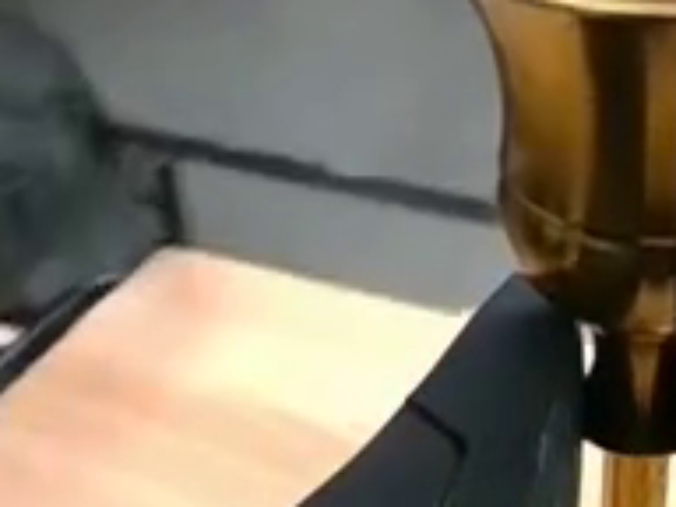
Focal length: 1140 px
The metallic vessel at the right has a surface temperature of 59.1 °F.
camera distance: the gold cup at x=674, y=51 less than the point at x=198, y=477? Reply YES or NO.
YES.
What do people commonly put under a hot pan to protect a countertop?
A trivet
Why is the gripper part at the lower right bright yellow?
It isn't yellow; it's black
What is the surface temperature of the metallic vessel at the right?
59.1 °F
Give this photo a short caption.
Close-up of a gripper beside a shiny vessel
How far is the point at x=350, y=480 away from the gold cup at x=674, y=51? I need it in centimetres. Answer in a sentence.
The real-world distance between the point at x=350, y=480 and the gold cup at x=674, y=51 is approximately 3.5 centimetres.
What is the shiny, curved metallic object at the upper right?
A gold-coloured cup
